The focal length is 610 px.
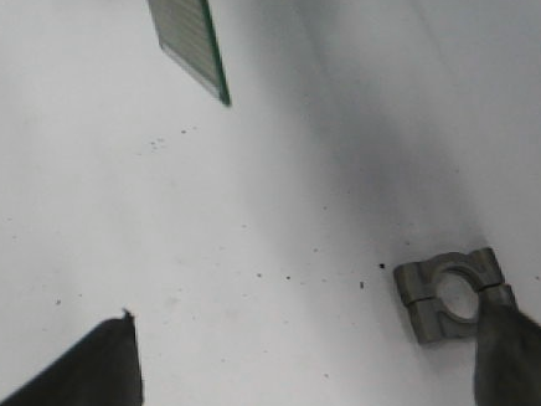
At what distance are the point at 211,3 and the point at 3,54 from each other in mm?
114

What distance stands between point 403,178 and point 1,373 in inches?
8.31

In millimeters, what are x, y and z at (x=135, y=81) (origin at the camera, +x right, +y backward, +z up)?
(-71, -325, 64)

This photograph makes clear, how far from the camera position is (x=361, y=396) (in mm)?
279

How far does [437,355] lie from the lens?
29.1 cm

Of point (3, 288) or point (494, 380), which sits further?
point (3, 288)

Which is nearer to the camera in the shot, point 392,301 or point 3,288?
point 3,288

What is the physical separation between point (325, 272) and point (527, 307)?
10.5 centimetres

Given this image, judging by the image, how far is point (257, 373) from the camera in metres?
0.28

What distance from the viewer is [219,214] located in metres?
0.30

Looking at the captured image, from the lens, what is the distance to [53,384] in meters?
0.09

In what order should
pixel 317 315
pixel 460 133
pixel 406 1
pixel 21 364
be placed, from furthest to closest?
pixel 406 1
pixel 460 133
pixel 317 315
pixel 21 364

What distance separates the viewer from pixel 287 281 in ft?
0.97

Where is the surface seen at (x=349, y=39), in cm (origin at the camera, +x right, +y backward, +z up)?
(4.6, -35.6, 9.6)

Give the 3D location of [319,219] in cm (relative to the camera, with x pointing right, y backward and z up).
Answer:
(2.5, -31.0, -0.8)

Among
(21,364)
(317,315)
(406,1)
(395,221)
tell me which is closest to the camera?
(21,364)

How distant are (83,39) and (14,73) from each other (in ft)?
0.13

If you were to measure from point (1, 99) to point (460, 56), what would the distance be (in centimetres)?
25.6

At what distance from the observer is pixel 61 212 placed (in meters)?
0.29

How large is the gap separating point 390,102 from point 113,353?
271 millimetres

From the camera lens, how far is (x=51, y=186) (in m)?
0.30

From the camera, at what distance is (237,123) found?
324 mm

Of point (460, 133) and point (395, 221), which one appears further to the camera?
point (460, 133)
